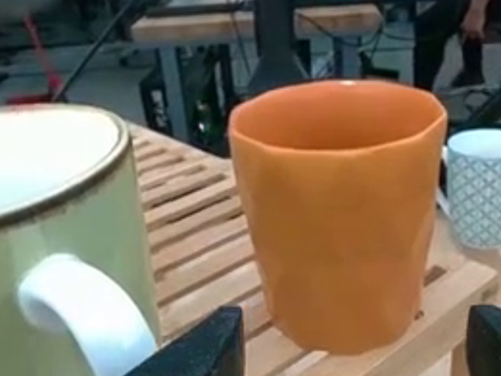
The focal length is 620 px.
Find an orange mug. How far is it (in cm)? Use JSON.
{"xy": [342, 165], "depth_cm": 21.9}
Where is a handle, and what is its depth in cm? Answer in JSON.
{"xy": [70, 296], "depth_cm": 13.8}
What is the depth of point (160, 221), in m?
0.40
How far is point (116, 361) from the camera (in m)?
0.13
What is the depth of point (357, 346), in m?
0.27
